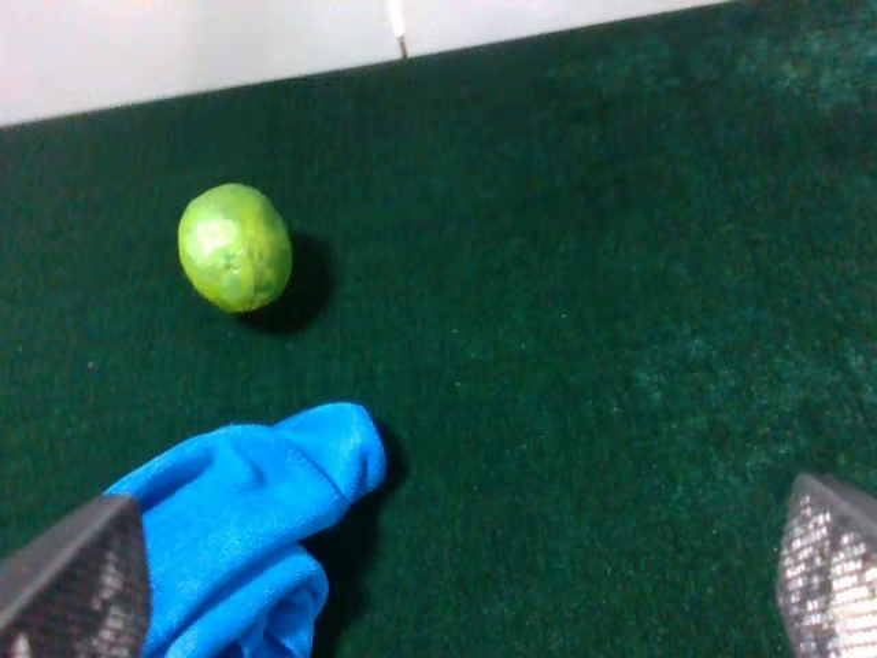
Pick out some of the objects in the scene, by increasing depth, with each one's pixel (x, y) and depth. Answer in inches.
- blue cloth: [228, 510], 15.1 in
- green lime: [236, 250], 18.7 in

